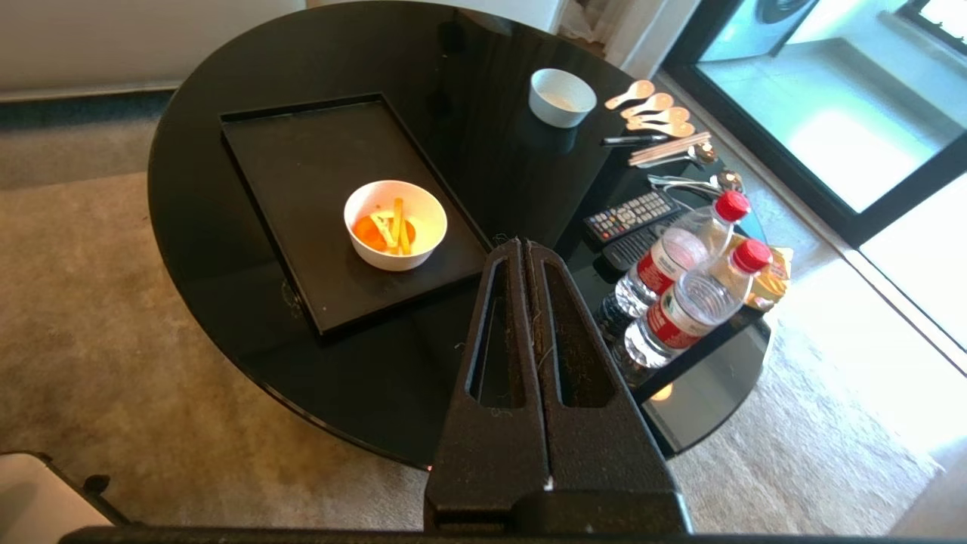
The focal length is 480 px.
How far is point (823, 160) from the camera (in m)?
1.733
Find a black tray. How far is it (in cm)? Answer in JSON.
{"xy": [310, 149], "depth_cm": 66.9}
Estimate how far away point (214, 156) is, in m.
0.622
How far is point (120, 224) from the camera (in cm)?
100.3
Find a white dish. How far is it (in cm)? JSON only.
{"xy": [371, 199], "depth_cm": 60.0}
